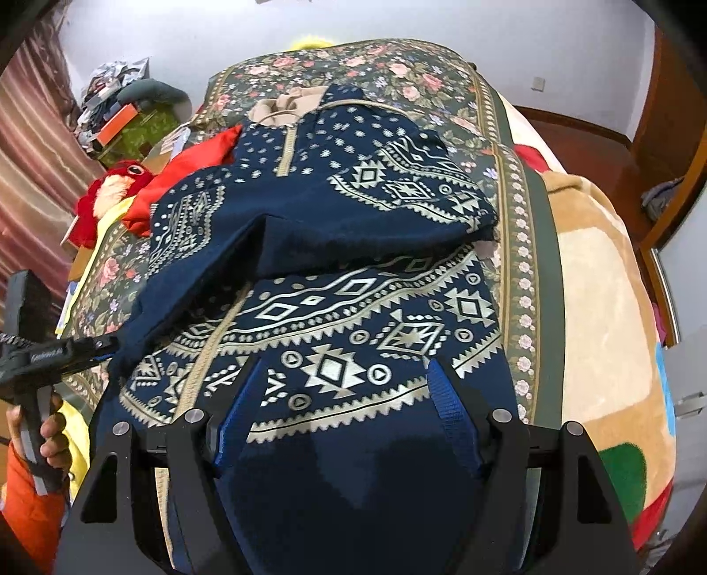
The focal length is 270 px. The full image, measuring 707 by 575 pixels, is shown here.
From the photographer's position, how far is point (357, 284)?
0.20 metres

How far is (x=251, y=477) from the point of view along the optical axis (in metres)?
0.10

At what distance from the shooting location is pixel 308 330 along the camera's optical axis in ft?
0.57

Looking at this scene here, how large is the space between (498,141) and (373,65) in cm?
31.4

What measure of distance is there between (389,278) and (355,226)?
5.6cm

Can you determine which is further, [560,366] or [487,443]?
[560,366]

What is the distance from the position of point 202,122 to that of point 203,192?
381mm

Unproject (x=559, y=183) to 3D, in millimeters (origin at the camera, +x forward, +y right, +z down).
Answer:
(237, 263, -133)

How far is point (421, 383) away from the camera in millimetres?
142

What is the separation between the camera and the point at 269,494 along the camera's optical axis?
0.10 m

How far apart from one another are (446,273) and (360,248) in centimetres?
7.0

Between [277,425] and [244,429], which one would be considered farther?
[277,425]

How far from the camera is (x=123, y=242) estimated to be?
0.39 meters

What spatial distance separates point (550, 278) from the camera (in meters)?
0.19

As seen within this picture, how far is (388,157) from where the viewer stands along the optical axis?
0.856 feet

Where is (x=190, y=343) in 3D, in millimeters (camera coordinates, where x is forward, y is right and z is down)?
(177, -114, 37)
